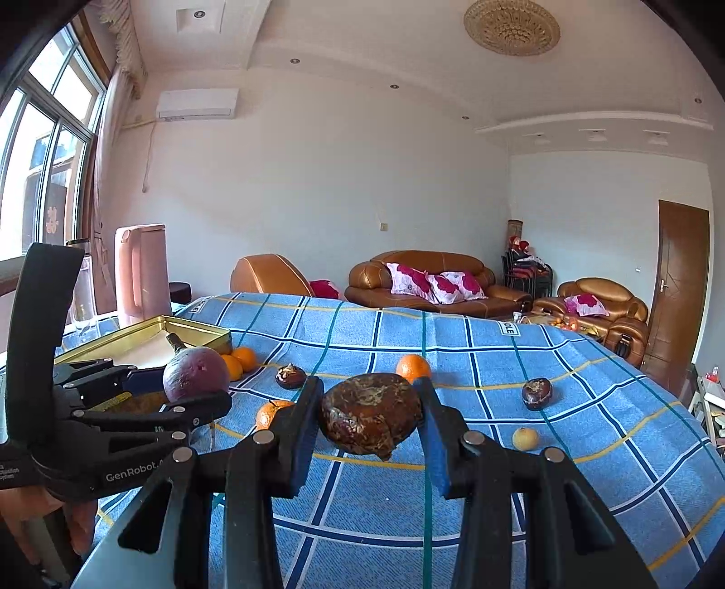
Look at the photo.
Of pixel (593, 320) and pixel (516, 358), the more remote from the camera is pixel (593, 320).
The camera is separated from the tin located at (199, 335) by 0.4 m.
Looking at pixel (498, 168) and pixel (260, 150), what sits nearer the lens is pixel (260, 150).
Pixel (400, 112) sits 2.7 m from the camera.
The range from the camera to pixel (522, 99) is 2.2 m.
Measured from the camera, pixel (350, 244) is 2.9 m away.
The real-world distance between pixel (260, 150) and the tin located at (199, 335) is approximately 2.5 m.
